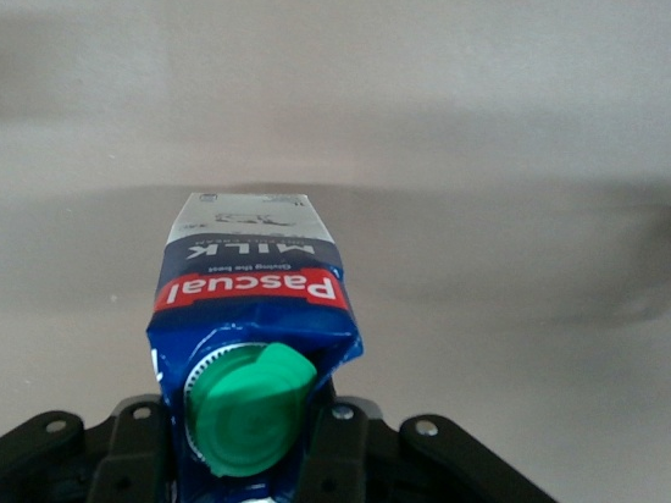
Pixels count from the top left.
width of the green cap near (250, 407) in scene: 3.5 centimetres.
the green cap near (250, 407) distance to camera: 11.8 centimetres.
